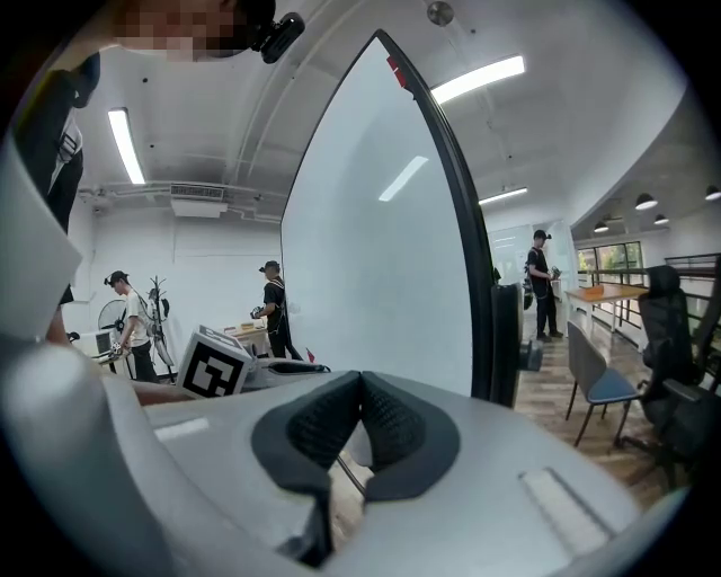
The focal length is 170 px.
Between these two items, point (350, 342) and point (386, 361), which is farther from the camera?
point (350, 342)

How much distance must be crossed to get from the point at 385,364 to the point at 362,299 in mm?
114

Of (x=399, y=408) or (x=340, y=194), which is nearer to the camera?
(x=399, y=408)

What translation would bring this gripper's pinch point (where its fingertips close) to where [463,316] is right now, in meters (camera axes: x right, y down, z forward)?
(0.102, -0.027, 0.037)

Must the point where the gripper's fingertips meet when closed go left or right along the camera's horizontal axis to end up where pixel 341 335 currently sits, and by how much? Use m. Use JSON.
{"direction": "left", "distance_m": 0.039}

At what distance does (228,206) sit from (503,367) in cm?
364.4

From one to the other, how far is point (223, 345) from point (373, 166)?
1.002ft

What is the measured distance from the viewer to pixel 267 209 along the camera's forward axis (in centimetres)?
287.3

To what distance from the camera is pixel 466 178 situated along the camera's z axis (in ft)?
0.409

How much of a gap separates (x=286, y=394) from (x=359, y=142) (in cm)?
36.2

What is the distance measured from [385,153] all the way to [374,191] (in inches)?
2.24

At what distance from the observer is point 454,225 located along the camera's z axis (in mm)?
143

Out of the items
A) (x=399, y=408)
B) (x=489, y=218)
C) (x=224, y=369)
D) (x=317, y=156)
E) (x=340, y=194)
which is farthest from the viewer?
(x=489, y=218)

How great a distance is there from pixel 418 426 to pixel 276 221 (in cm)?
376.5

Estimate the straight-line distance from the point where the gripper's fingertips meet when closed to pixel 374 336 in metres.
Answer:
0.166

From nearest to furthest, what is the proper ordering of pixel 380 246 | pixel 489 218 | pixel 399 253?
pixel 399 253 → pixel 380 246 → pixel 489 218

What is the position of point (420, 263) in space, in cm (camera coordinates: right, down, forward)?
(6.5, -2.8, 18.1)

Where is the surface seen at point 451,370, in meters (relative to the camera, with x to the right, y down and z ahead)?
(0.093, 0.086, 0.156)

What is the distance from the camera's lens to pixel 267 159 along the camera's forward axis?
88.53 inches

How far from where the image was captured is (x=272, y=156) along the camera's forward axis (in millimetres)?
2222

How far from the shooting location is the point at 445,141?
0.129m

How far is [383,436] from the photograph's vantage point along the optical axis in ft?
0.243

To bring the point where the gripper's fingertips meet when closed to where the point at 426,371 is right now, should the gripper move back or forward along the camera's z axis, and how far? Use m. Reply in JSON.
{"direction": "forward", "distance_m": 0.077}

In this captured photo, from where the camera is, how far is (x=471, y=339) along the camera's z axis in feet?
0.450

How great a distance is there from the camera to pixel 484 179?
2699mm

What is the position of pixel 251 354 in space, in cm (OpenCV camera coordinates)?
(-14.4, 8.7, 19.1)

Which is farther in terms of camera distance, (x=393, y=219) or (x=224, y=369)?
(x=393, y=219)
